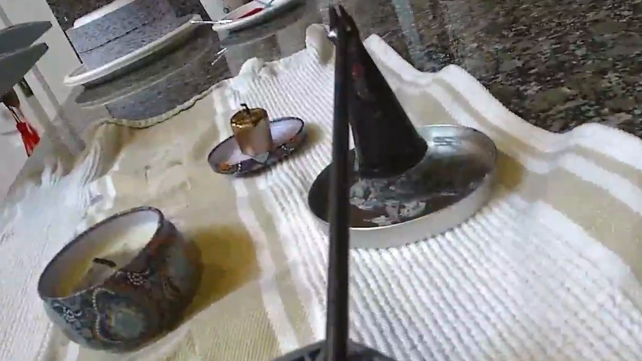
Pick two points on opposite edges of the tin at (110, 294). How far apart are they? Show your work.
Physical span ≈ 5.9 cm
Endpoints: (68, 337), (177, 228)
Span in the image = √((177 − 68)² + (337 − 228)²) = 154 px
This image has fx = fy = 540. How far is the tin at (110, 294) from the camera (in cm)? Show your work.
Distance from the camera = focal length × physical span ÷ span in the image = 540 × 5.9 ÷ 154 = 20.7 cm
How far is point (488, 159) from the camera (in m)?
0.220
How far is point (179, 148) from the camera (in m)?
0.401
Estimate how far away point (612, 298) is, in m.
0.138
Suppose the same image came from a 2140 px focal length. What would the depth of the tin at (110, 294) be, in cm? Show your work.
Distance from the camera = focal length × physical span ÷ span in the image = 2140 × 5.9 ÷ 154 = 82.0 cm
